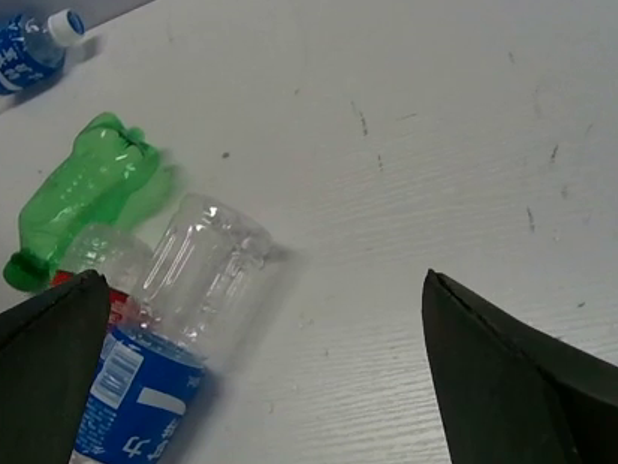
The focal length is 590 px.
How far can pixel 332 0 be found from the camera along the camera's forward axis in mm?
471

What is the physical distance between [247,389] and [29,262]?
223mm

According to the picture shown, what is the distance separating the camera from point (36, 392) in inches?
4.19

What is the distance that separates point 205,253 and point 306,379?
0.113 metres

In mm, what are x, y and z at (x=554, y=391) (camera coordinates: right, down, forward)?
(33, 21, 79)

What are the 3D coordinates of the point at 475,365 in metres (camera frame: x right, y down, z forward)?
(0.031, 0.025, 0.111)

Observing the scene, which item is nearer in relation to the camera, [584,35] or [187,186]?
[584,35]

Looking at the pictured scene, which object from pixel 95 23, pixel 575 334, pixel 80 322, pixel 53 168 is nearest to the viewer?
pixel 80 322

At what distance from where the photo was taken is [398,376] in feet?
1.079

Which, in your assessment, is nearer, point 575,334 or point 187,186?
point 575,334

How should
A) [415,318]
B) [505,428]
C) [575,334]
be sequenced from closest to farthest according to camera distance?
[505,428] < [575,334] < [415,318]

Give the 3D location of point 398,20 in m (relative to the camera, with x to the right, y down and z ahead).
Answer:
(0.067, -0.158, 0.435)

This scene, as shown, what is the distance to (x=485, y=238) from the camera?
341mm

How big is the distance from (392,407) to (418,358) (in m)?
0.030

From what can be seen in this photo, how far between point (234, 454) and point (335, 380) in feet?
0.249

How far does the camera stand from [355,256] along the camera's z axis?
37.0 centimetres

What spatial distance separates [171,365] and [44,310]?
0.235 metres

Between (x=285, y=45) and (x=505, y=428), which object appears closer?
(x=505, y=428)

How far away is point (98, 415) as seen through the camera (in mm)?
327

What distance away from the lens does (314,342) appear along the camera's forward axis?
358 mm

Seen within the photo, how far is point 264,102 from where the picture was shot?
0.457 m

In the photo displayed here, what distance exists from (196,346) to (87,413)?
0.276 feet

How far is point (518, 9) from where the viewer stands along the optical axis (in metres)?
0.396
